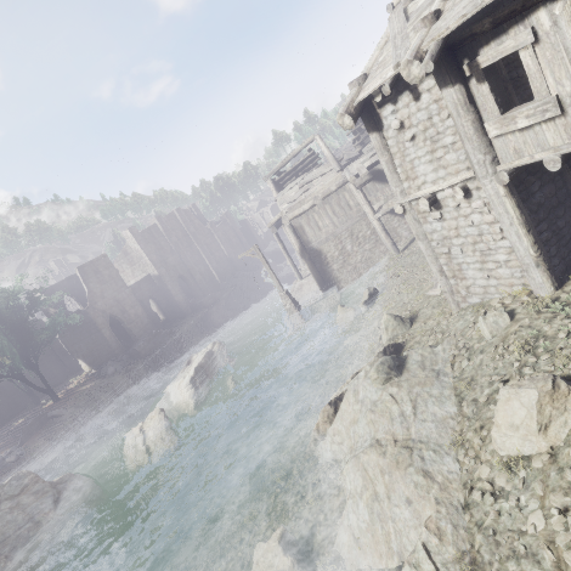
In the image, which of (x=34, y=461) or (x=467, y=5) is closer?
(x=467, y=5)

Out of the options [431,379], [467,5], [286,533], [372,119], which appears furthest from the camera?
[372,119]

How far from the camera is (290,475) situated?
1124 centimetres

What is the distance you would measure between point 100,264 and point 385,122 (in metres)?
38.0

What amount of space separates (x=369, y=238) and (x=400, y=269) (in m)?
5.24

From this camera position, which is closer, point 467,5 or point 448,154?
point 467,5

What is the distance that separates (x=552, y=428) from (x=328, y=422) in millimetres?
5862

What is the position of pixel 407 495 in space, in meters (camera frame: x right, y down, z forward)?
(2.09, 3.60, 7.11)

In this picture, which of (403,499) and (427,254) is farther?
(427,254)

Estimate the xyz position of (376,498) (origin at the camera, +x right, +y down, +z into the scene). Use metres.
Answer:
(1.66, 3.94, 7.61)

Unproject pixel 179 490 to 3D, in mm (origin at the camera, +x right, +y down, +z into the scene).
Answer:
(-4046, 7660, 15037)

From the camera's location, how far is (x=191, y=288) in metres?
51.1

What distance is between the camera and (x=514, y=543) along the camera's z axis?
5360mm

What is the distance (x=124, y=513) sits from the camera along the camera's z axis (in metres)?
15.8

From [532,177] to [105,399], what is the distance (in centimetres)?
3238

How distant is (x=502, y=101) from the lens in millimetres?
7621

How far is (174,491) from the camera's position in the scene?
15.2 m

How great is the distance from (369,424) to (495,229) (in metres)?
5.30

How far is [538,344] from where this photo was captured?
24.9 ft

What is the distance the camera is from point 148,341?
3938 centimetres

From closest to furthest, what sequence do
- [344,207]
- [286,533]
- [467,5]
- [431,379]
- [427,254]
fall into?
[467,5] < [286,533] < [431,379] < [427,254] < [344,207]

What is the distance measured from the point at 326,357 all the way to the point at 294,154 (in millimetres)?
17294

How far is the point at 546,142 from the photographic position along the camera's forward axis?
23.9 feet
